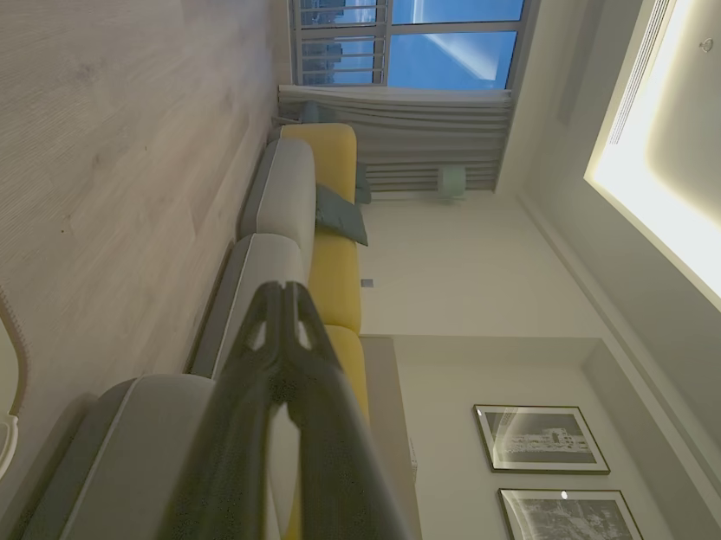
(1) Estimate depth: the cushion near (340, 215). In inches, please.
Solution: roughly 124.6 in
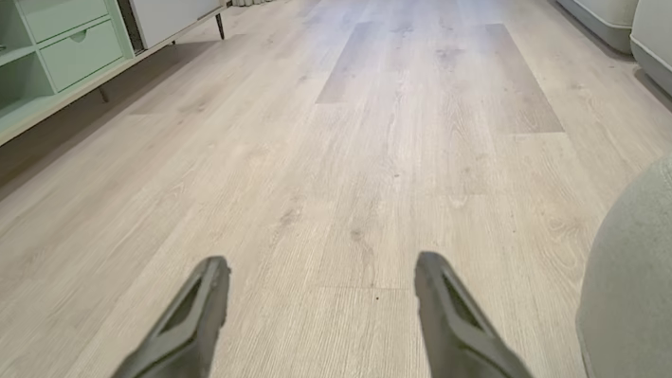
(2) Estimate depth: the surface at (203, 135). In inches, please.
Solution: roughly 62.1 in
